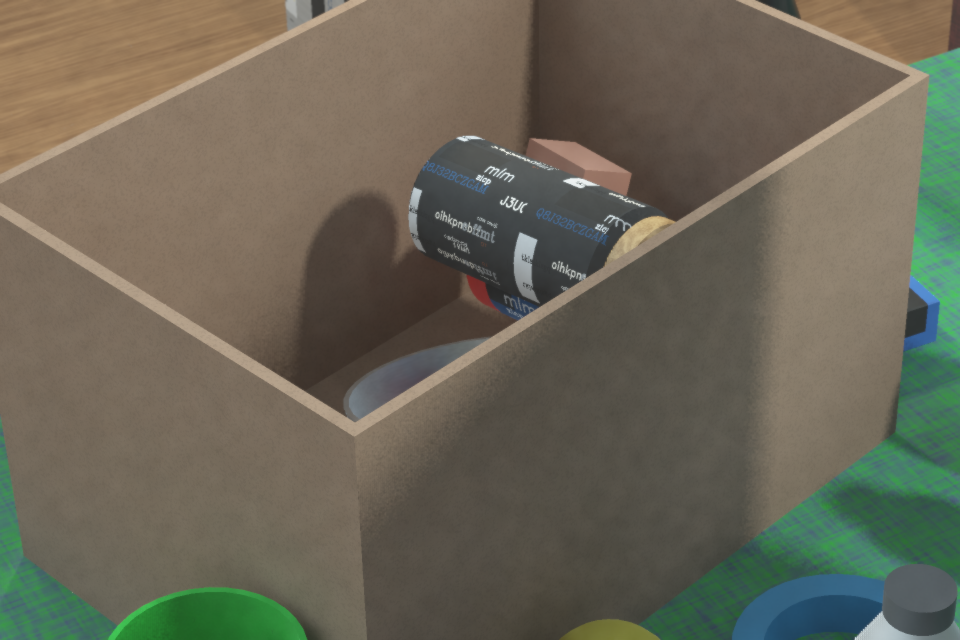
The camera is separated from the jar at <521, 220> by 1.3 m.
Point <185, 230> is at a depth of 1.3 m.
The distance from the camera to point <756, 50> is 1.3 m.
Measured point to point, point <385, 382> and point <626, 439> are 0.2 m apart.
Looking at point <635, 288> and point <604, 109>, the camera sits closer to point <635, 288>.
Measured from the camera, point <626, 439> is 1.2 m away.
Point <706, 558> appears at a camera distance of 1.3 m.
